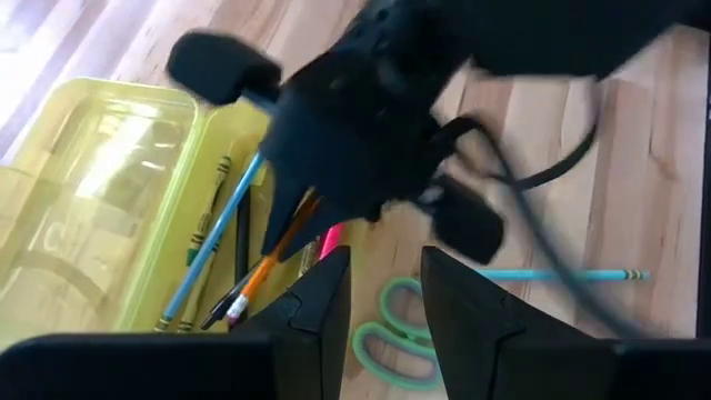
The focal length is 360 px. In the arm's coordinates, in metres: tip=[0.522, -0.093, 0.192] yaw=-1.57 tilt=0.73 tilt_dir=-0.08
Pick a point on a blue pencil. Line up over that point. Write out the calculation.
Blue pencil: pixel (598, 276)
Going straight down, the gripper lands at: (357, 314)
Offset right in the picture ~ 0.195 m
Offset up in the picture ~ 0.028 m
Picture right, in the arm's axes = (cos(yaw), sin(yaw)) = (cos(-1.57), sin(-1.57)) = (0.001, -1.000)
Picture up, in the arm's axes = (-sin(yaw), cos(yaw)) = (1.000, 0.001)
Move = offset right * picture right + offset up * picture up = 0.195 * (0.001, -1.000) + 0.028 * (1.000, 0.001) = (0.028, -0.195) m
Goal = tip + move = (0.522, -0.093) + (0.028, -0.195) = (0.550, -0.288) m
Length of the move = sqrt(0.028**2 + (-0.195)**2) = 0.197 m
Already lined up (within 0.02 m)? 0.197 >= 0.02, so no
